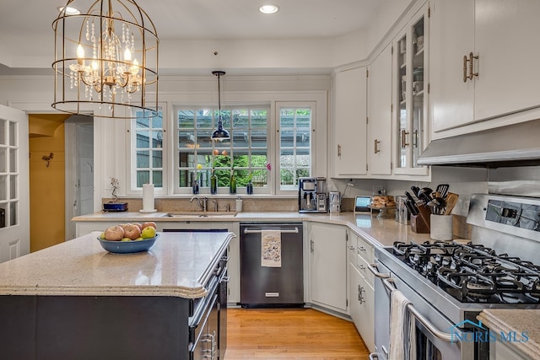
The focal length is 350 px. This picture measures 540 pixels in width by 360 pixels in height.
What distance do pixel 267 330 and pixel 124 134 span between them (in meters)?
2.52

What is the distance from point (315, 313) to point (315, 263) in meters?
0.46

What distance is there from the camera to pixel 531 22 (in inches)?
47.9

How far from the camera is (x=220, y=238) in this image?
233 cm

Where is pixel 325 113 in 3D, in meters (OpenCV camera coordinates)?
(0.60, -0.72, 3.83)

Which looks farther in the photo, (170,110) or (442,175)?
(170,110)

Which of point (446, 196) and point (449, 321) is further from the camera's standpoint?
point (446, 196)

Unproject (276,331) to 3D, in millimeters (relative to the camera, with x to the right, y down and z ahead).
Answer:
(52, 1238, 2885)

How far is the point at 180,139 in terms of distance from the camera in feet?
13.2

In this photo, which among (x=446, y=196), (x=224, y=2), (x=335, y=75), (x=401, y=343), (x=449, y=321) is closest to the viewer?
(x=449, y=321)

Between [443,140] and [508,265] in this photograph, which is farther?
[443,140]

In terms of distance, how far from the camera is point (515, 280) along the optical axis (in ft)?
4.02

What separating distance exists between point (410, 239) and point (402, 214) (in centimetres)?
67

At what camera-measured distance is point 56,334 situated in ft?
4.53

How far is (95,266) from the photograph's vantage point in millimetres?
1619

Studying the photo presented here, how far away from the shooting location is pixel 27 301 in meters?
1.38

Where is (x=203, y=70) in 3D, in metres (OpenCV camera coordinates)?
(-0.68, -1.13, 3.64)

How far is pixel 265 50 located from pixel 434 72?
1.95 meters

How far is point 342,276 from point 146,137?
2.56m

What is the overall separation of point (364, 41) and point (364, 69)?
0.25 meters

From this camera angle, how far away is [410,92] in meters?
2.36

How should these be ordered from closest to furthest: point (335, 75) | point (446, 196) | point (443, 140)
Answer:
point (443, 140) < point (446, 196) < point (335, 75)

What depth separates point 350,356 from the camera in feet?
8.18
